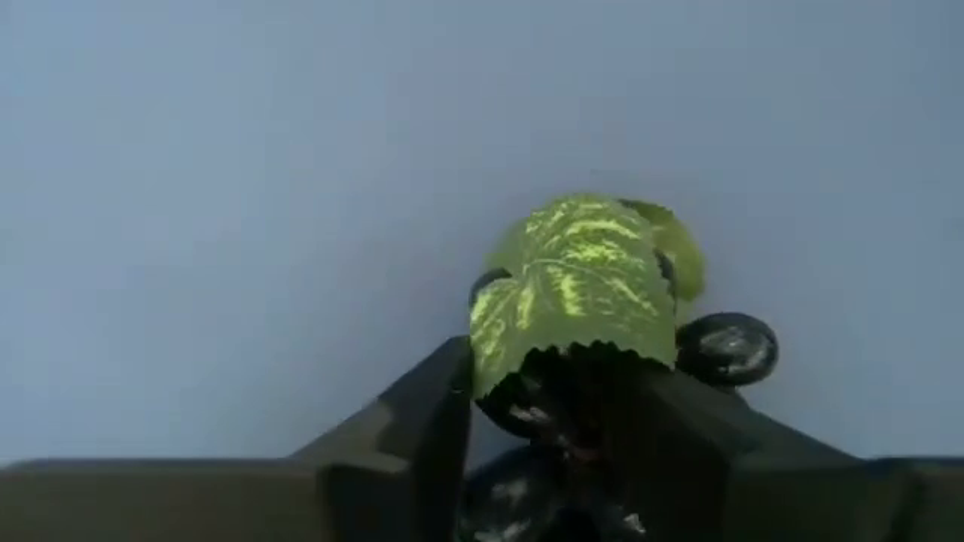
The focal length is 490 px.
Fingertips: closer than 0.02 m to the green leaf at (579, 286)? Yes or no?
No
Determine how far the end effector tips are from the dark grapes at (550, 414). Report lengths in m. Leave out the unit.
0.017
